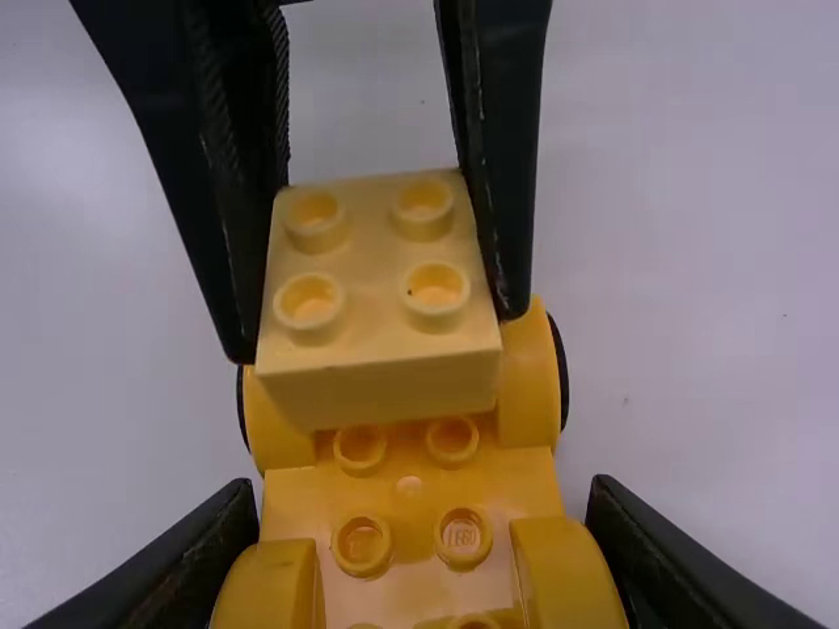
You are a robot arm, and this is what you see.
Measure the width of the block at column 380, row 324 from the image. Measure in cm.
The block at column 380, row 324: about 3.2 cm.
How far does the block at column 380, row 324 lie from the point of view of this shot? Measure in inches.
The camera is 2.8 in from the block at column 380, row 324.
